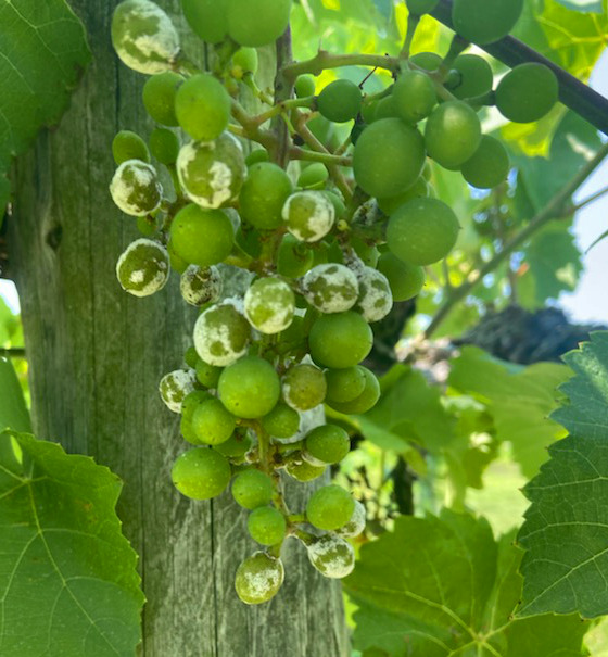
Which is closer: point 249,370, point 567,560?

Point 249,370

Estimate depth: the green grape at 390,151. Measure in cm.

20.0 centimetres

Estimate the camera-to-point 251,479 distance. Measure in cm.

21.1 centimetres

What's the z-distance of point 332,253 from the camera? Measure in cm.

22.2 centimetres

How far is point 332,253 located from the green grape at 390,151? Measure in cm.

3.0 centimetres

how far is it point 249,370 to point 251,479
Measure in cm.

2.5 centimetres

